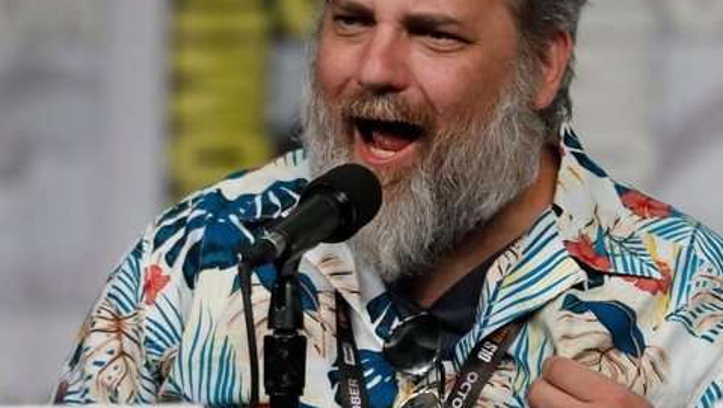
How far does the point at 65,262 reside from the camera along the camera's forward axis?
8960mm

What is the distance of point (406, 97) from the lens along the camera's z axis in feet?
18.0

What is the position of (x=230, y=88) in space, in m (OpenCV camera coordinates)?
(-0.29, -0.25, 9.00)

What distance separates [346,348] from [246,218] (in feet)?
1.37

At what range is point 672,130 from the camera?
28.3 feet

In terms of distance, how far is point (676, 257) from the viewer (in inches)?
223

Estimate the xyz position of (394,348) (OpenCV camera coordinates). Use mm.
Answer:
(44, 193, 5482)

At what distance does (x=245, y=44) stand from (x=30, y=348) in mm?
817

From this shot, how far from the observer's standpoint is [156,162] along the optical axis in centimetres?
894

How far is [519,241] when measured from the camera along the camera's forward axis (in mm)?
5710

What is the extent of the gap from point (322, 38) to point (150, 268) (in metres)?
0.45

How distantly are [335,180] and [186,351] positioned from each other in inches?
46.5

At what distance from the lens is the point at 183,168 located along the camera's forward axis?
8964mm

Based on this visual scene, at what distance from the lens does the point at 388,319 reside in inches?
222

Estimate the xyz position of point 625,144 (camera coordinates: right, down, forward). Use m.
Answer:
(0.56, -0.13, 8.61)

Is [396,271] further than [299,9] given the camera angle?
No

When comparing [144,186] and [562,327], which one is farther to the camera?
[144,186]

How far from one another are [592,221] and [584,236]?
3.4 inches

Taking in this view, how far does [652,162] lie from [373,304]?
9.73 ft

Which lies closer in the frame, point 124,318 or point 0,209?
point 124,318

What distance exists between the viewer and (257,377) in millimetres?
4694
